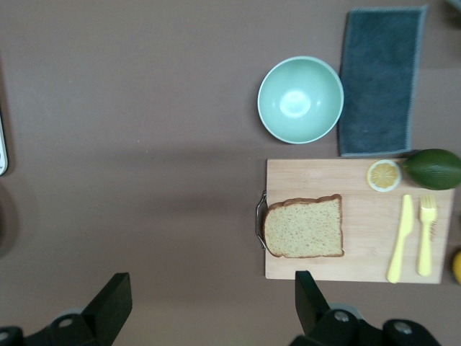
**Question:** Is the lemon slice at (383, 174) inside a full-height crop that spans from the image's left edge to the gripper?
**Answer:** No.

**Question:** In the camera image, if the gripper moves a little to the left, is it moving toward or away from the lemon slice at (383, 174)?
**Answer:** Away from.

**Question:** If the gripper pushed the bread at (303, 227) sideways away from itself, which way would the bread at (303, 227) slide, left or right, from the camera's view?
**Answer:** Right.

